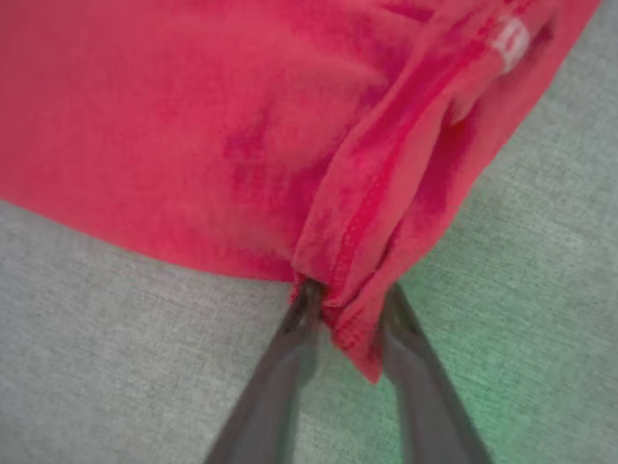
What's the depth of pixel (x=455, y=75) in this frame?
Roughly 2.8 inches.
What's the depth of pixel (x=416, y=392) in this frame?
Roughly 2.3 inches.
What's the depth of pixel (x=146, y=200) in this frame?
Roughly 3.7 inches.
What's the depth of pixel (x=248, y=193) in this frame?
Roughly 3.5 inches.
